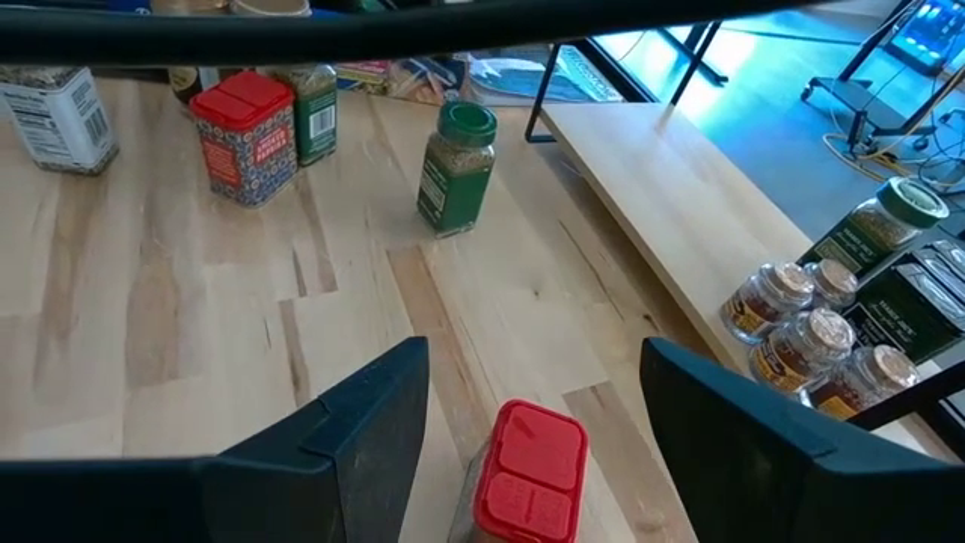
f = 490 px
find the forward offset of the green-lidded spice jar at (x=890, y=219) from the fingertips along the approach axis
10.1 inches
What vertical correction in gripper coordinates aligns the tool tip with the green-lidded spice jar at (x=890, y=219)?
down 1.3 inches
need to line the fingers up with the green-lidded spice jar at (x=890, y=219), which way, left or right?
right
